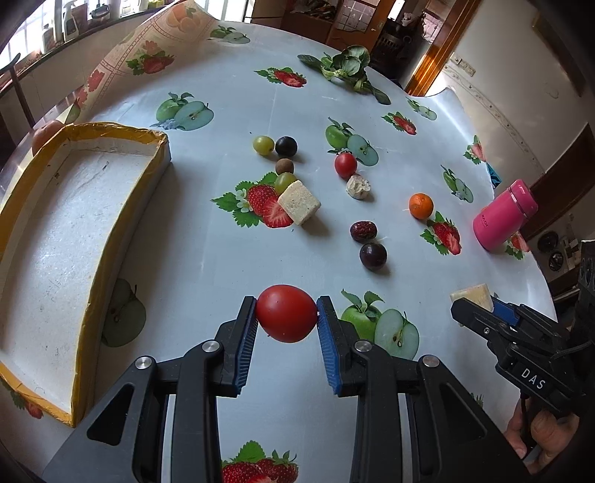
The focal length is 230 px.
[request] distance from camera to the orange mandarin, in centimeters?
[reply] Somewhere near 26.2 cm.
[request] Which lies at the greater depth: the wrinkled red date or the dark round fruit located at (x=286, y=146)?
[reply] The dark round fruit lies farther out.
[request] open gripper how much for the cut stub, in centimeters?
[reply] About 3.1 cm, judging by the image.
[request] Now find how far the wrinkled red date located at (x=363, y=230) is from the dark round fruit located at (x=286, y=146). I need it in centimeters.
[reply] Somewhere around 13.7 cm.
[request] Which is nearest the camera out of the brown longan-like fruit located at (x=285, y=166) and the dark plum?
[reply] The dark plum, I think.
